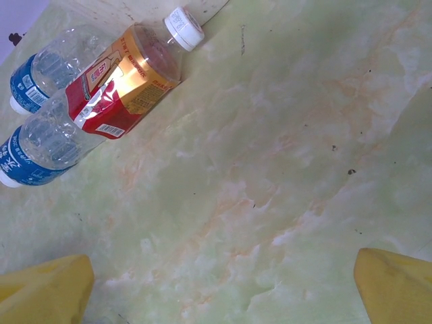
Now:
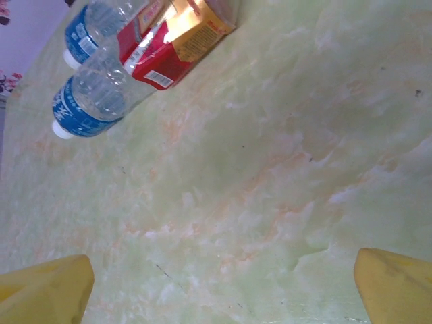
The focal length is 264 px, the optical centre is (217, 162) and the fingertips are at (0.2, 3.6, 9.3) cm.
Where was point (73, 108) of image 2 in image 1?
[21, 160]
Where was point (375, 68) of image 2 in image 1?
[300, 125]
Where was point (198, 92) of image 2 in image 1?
[150, 140]
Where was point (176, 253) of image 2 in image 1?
[138, 300]
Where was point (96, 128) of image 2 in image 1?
[48, 177]
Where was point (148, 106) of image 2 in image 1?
[103, 152]
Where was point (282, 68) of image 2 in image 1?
[224, 121]
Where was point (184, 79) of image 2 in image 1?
[136, 127]
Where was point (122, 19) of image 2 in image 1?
[71, 72]
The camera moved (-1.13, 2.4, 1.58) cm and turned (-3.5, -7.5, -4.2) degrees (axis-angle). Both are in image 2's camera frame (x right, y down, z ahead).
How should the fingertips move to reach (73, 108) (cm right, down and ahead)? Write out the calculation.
In image 1: (21, 160)
Lens distortion: small
Corrected for the turn = (21, 160) rotated by (3.5, 7.5, 4.2) degrees = (71, 133)
Shift in y = 133 - 108 = 25 px
Pixels from centre = 133 - 162 = -29 px
Depth = (focal length * move down - pixels from centre * move ahead) / shift = (264 * 2.4 - (-29) * 1.58) / 25 = (633.6 - (-45.82)) / 25 = 679.42 / 25 = 27.2 cm
Right of the camera: about -15.1 cm
Down from the camera: about -5.6 cm
From the fingertips = (right, down, depth) - fingertips = (-15.1, -5.6, 27.2) - (0.2, 3.6, 9.3) = (-15.3, -9.2, 17.9) cm
Would the fingertips close on that exact spot? no
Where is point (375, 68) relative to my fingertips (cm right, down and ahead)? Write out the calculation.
In image 1: (300, 125)
Lens distortion: small
Corrected for the turn = (300, 125) rotated by (3.5, 7.5, 4.2) degrees = (344, 114)
Shift in y = 114 - 68 = 46 px
Pixels from centre = 114 - 162 = -48 px
Depth = (focal length * move down - pixels from centre * move ahead) / shift = (264 * 2.4 - (-48) * 1.58) / 46 = (633.6 - (-75.84)) / 46 = 709.44 / 46 = 15.4 cm
Right of the camera = (x - centre x) * depth / focal length = (375 - 217) * 15.4 / 264 = 9.2 cm
Down from the camera = (y - centre y) * depth / focal length = (68 - 162) * 15.4 / 264 = -5.5 cm
From the fingertips = (right, down, depth) - fingertips = (9.2, -5.5, 15.4) - (0.2, 3.6, 9.3) = (9.0, -9.1, 6.1) cm
Would the fingertips close on that exact spot? no
